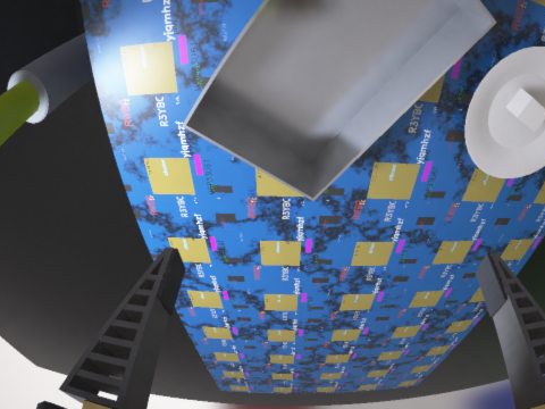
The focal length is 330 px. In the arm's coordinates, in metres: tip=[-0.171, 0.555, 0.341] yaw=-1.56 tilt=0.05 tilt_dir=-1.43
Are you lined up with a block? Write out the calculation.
Block: at (527, 109)
Going straight down, the gripper lands at: (307, 36)
Gap right in the picture ≈ 0.308 m
Gap up in the picture ≈ -0.059 m
Picture right, in the arm's axes = (cos(yaw), sin(yaw)) = (cos(-1.56), sin(-1.56)) = (0.011, -1.000)
Picture up, in the arm's axes = (-sin(yaw), cos(yaw)) = (1.000, 0.011)
Move = gap right × picture right + gap up × picture up = 0.308 × (0.011, -1.000) + (-0.059) × (1.000, 0.011) = (-0.056, -0.309) m
Target = tip + move = (-0.171, 0.555) + (-0.056, -0.309) = (-0.227, 0.246) m
Distance to move = √((-0.056)² + (-0.309)²) = 0.314 m
Lined up (within 0.02 m)? 0.314 ≥ 0.02, so no
